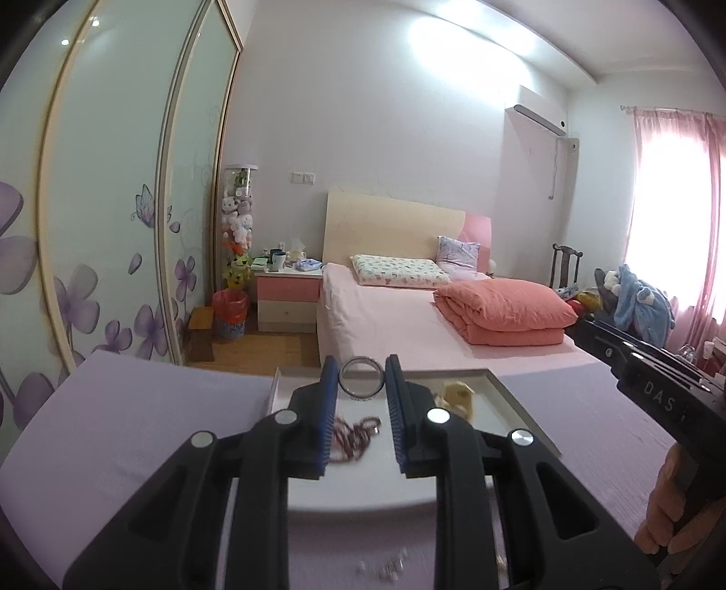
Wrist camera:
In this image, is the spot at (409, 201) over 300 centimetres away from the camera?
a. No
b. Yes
a
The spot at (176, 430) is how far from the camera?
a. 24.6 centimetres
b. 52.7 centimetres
a
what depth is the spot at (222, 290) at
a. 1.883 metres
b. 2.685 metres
a
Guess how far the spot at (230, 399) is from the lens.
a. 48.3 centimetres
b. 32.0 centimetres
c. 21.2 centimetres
b
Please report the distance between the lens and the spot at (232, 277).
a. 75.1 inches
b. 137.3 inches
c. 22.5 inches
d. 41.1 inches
a
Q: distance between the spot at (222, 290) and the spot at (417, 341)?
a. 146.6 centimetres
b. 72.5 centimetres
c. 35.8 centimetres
a
